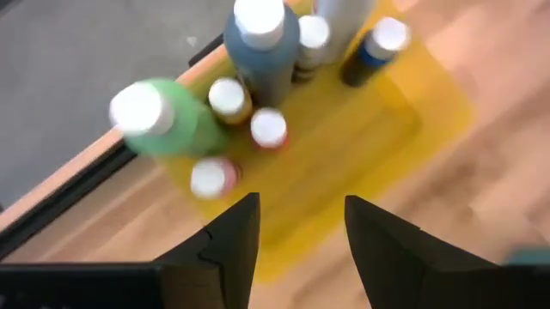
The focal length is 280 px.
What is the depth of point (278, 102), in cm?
29.1
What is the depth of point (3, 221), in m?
0.30
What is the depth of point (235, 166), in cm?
26.9
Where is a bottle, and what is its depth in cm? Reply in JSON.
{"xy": [262, 28], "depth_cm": 15.1}
